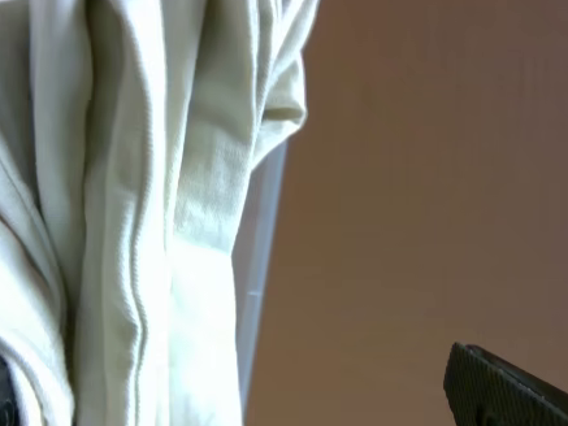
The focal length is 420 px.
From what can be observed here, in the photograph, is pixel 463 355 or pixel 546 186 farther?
pixel 546 186

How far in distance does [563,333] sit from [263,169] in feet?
0.833

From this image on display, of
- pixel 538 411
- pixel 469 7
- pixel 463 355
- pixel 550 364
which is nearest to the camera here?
pixel 538 411

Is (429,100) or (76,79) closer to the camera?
(76,79)

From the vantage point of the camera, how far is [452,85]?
349 mm

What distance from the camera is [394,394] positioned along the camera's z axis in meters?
0.344

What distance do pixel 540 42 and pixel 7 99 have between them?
359 mm

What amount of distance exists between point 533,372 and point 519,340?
0.074 feet

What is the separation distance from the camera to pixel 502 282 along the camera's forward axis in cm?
32.8

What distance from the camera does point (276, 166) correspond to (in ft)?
0.708

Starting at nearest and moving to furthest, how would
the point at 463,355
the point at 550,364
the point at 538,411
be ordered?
the point at 538,411 → the point at 463,355 → the point at 550,364

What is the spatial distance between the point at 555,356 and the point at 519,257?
0.236 feet

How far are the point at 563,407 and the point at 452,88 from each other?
12.68 inches

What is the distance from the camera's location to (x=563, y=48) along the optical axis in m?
0.320

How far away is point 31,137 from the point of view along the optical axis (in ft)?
0.349

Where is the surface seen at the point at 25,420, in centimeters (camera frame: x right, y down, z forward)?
(-5.3, 4.3, 8.3)

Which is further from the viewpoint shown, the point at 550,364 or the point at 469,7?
the point at 469,7

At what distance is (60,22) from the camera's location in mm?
98

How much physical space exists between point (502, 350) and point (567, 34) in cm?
23.7

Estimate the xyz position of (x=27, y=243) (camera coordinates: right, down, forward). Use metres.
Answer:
(-0.064, 0.008, 0.101)

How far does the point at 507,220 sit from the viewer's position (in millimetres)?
329

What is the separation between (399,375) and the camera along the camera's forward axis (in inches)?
13.59

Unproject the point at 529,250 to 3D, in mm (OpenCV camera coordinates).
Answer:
(180, 27, 322)
